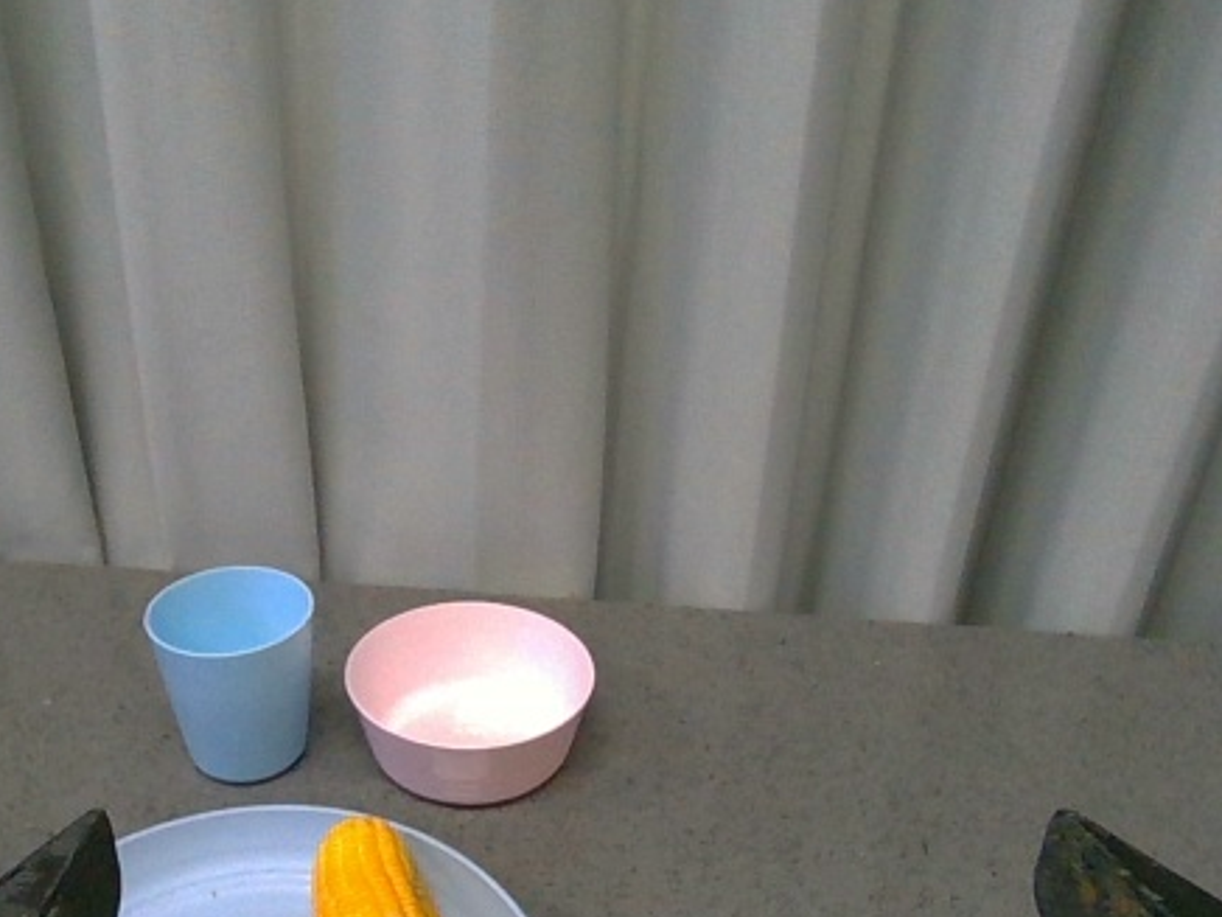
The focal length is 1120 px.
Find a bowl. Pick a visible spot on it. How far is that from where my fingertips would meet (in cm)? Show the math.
Where the fingertips would meet: pixel (551, 839), depth ≈ 10.0 cm
Bowl: pixel (472, 694), depth ≈ 58.7 cm
Ahead = object depth − fingertip depth = 58.7 − 10.0 = 48.7 cm
Right of the fingertips ≈ -0.3 cm
Down from the fingertips ≈ 3.3 cm
Total distance = √(ahead² + right² + down²) = √(48.7² + (-0.3)² + 3.3²) = 48.8 cm
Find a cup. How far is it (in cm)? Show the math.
Location: (228, 629)
Opposite edges: (228, 567), (228, 780)
Apparent size = 780 − 567 = 213 px
True size ≈ 10.3 cm
Depth = focal length × true size ÷ apparent size = 1120 × 10.3 ÷ 213 = 54.2 cm
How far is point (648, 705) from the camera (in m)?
0.590
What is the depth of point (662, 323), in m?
0.621
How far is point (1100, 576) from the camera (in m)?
0.646
